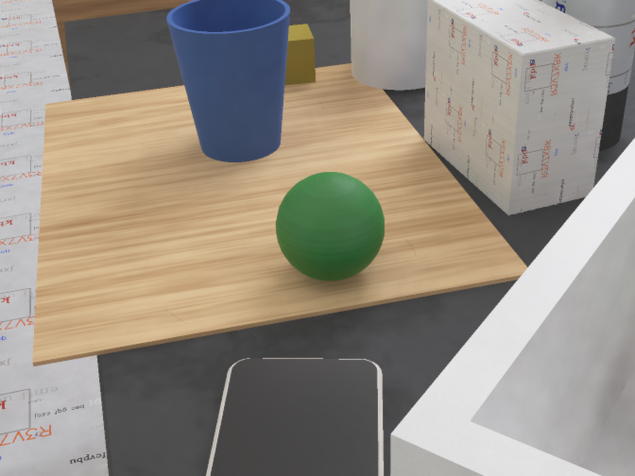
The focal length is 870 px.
Along the camera's viewing axis, the box near 516,98 is 478 millimetres out.
The distance between the lens and the cup near 233,73 is 540 millimetres.
By my estimate, the ball near 330,226 is 426 millimetres from the camera.
Looking at pixel 484,378 and pixel 585,127, the camera sits closer to pixel 484,378.
